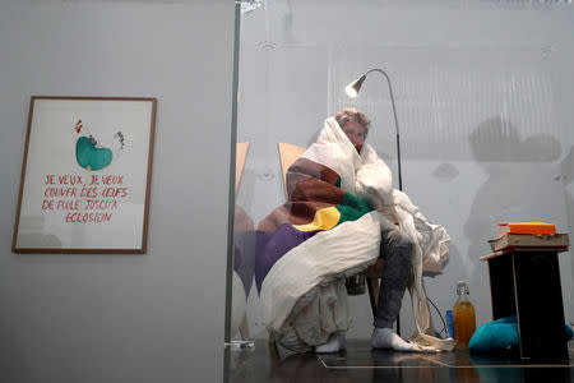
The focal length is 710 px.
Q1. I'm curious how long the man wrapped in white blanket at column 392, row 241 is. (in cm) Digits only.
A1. 131

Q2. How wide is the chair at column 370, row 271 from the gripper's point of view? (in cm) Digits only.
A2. 56

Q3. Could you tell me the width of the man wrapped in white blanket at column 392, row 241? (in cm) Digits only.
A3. 91

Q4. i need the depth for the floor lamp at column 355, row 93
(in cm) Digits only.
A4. 381

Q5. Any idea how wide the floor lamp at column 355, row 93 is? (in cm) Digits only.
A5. 27

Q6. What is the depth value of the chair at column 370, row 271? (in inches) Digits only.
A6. 146

